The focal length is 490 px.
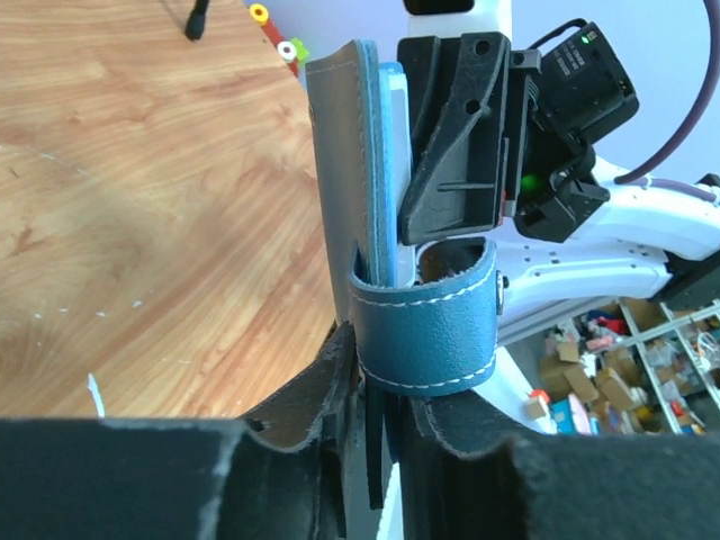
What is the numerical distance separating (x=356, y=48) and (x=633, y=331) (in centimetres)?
524.7

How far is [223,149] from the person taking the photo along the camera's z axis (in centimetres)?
47.9

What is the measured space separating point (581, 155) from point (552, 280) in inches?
6.49

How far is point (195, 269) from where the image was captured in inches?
14.86

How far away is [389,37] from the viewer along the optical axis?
27.64 inches

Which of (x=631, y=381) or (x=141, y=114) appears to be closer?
(x=141, y=114)

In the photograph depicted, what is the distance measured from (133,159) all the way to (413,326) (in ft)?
1.154

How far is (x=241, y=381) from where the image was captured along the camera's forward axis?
362mm

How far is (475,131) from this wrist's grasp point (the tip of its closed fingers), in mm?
142

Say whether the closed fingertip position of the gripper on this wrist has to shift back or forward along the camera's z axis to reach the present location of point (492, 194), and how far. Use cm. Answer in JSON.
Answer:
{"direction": "forward", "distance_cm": 10.1}

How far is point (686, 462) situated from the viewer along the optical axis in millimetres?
32

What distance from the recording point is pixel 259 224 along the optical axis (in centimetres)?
47.1

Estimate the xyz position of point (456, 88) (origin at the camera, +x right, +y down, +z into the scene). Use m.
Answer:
(0.047, -0.089, 0.237)

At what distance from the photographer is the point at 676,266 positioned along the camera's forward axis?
48.8 centimetres

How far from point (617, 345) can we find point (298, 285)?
472.5 cm

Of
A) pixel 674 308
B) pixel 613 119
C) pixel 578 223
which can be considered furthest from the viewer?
pixel 674 308

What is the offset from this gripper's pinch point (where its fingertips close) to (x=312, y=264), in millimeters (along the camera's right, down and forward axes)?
(-55, -24, 364)

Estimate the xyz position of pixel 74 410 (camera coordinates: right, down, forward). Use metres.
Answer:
(-0.151, 0.074, 0.262)

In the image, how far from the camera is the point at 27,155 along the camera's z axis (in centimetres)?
30.7

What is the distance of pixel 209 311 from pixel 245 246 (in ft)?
0.284

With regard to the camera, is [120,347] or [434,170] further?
[120,347]

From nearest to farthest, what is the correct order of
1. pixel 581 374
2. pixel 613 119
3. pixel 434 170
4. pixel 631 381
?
1. pixel 434 170
2. pixel 613 119
3. pixel 581 374
4. pixel 631 381

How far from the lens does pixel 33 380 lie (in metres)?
0.252

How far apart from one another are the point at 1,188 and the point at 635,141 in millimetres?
733

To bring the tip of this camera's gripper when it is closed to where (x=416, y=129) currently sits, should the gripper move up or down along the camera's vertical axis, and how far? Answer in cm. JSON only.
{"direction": "up", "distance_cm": 8.9}

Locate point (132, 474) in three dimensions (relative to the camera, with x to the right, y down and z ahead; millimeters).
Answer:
(-15, 14, 33)

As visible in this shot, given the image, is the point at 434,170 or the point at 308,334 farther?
the point at 308,334
